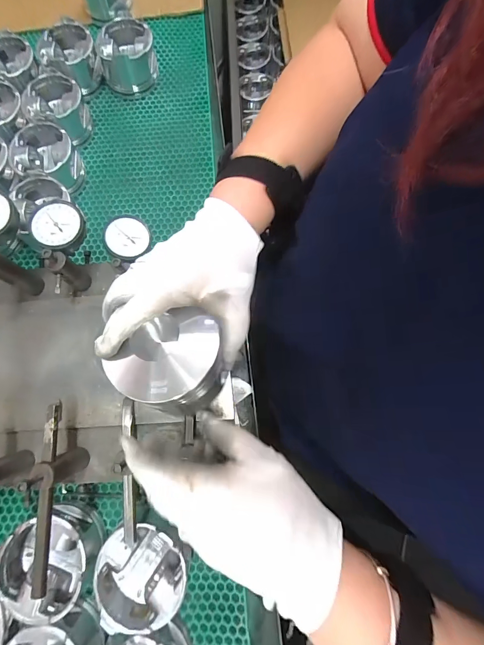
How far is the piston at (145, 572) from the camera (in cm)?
39.2
